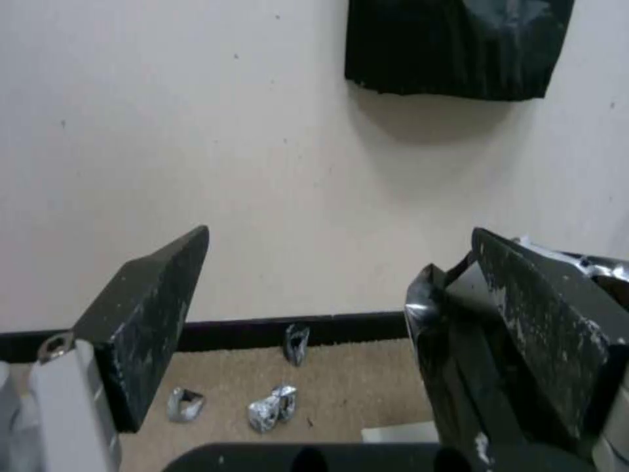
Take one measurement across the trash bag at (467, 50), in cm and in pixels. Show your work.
Physical size ≈ 30.4 cm
Edges: (346, 50), (560, 50)
Size in the image = 560 - 346 = 214 px
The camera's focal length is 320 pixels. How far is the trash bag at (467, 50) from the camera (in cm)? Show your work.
Distance = focal length * physical size / size in the image = 320 * 30.4 / 214 = 45.5 cm
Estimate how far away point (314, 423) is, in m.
0.557
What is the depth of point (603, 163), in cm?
57.0
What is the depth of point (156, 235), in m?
0.565
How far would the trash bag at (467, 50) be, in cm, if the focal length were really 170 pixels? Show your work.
Distance = focal length * physical size / size in the image = 170 * 30.4 / 214 = 24.1 cm
